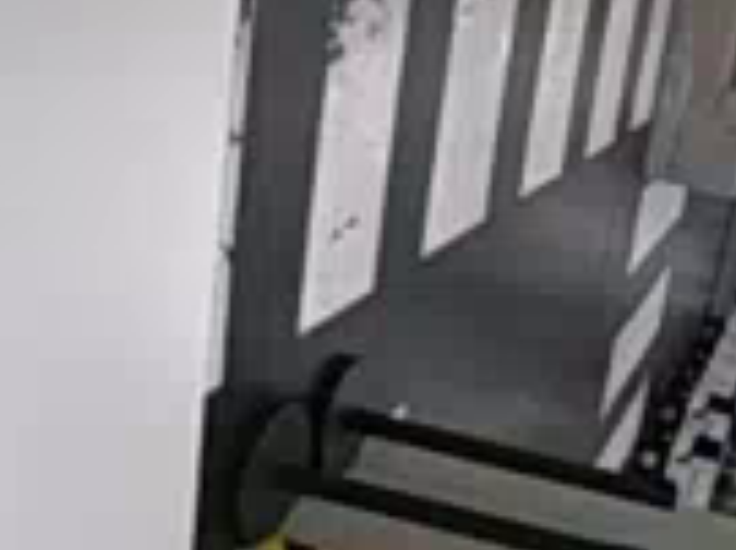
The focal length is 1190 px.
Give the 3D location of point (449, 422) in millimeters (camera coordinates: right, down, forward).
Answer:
(289, 505, 4116)

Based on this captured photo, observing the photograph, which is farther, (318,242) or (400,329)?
(400,329)

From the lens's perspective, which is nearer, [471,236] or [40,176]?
[40,176]

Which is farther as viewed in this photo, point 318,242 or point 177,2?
point 318,242

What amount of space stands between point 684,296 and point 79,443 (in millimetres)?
10032

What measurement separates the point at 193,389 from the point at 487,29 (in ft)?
9.344

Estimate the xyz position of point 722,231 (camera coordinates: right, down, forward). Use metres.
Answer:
(3.719, -0.471, 12.113)

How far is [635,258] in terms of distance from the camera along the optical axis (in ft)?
23.121

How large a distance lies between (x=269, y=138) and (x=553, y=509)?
139.8 cm

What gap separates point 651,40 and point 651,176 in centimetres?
115.0

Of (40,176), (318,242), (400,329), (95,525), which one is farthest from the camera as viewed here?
(400,329)

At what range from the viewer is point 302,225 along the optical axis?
2.687 m

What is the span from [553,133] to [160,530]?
12.537ft

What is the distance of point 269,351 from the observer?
269.7cm

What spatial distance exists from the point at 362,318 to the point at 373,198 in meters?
0.326

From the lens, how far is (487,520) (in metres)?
2.552

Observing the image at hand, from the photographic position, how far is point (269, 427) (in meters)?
2.709

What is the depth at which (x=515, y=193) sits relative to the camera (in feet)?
13.674

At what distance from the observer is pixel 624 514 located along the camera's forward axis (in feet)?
10.450

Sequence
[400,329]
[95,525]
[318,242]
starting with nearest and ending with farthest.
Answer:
[95,525] → [318,242] → [400,329]

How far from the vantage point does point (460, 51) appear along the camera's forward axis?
10.868ft

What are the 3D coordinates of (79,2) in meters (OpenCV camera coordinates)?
(-0.123, -0.122, 0.575)

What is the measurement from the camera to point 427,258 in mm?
3494
